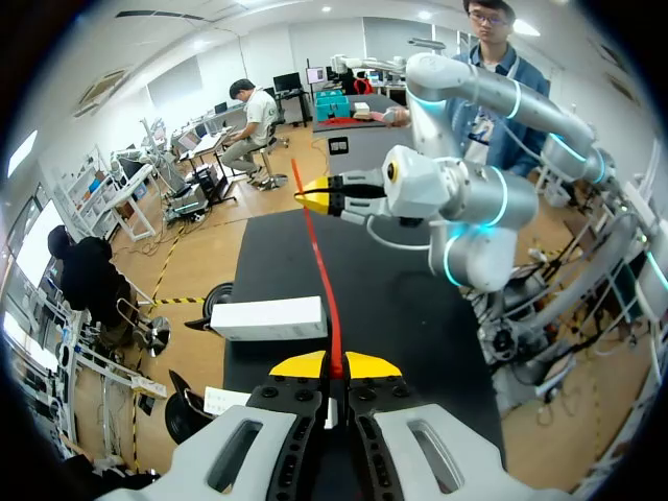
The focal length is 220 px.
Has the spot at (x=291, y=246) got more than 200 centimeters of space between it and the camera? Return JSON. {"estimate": false}
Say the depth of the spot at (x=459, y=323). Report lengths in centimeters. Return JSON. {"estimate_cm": 51.8}
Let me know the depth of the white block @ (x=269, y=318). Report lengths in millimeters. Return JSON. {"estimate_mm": 461}
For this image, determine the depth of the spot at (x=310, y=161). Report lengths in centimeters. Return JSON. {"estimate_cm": 285.9}
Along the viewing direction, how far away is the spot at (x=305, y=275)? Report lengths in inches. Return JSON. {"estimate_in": 26.1}
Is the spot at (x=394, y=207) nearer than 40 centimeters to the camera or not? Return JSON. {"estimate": true}
